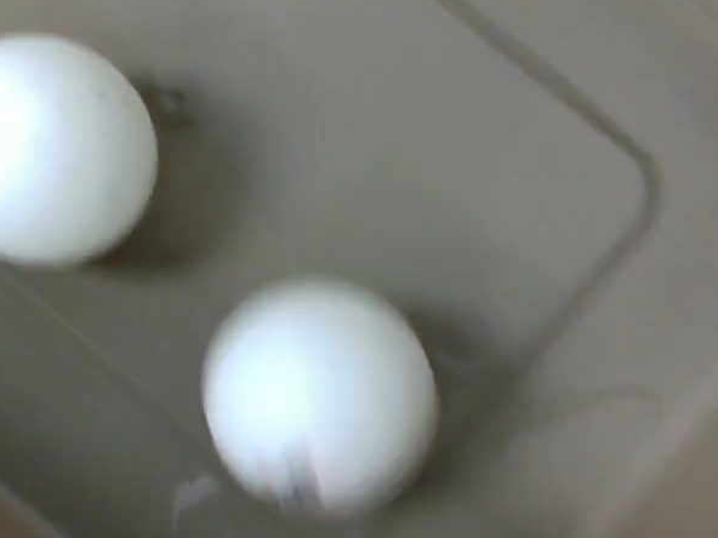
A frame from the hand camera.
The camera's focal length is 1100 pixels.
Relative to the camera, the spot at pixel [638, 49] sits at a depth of 0.218 metres.
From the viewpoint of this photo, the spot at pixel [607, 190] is 0.215 metres away.
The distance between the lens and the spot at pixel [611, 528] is 0.209 metres.
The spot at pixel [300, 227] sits 0.212 metres from the camera.
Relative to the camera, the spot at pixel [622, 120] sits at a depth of 0.216 metres.
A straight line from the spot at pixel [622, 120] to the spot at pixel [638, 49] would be 0.014 metres long.
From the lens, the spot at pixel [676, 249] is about 0.214 metres away.
